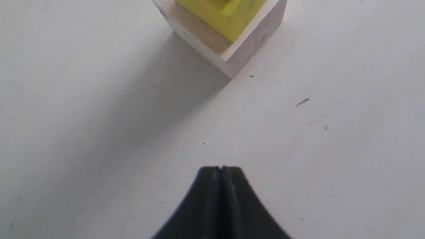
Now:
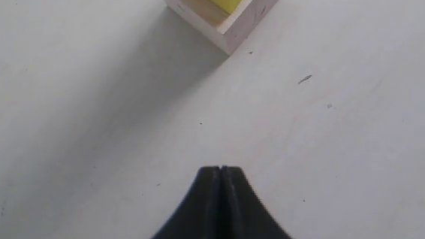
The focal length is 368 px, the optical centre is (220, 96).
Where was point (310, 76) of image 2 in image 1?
[308, 99]
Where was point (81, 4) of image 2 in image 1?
[93, 29]
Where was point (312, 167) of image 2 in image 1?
[310, 186]
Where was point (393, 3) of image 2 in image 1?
[385, 32]
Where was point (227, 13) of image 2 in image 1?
[230, 41]
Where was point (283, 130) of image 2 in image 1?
[282, 150]
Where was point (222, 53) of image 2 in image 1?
[225, 77]
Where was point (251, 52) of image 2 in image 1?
[251, 76]
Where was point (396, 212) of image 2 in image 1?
[390, 230]
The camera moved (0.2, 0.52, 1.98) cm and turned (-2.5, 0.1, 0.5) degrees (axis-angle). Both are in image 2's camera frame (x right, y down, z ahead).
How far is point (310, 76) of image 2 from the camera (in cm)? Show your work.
Same point in image 1: (308, 99)
Lens distortion: small
With the camera's turn undone = (308, 99) rotated by (2.5, -0.1, -0.5) degrees = (307, 82)
Parallax in y = 82 - 76 = 6 px, too small to triangulate
Depth by eye ≈ 33.7 cm
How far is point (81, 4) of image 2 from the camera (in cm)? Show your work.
Same point in image 1: (93, 29)
Lens distortion: small
With the camera's turn undone = (93, 29) rotated by (2.5, -0.1, -0.5) degrees = (90, 13)
Parallax in x = 90 - 81 = 9 px, too small to triangulate
Depth by eye ≈ 36.6 cm
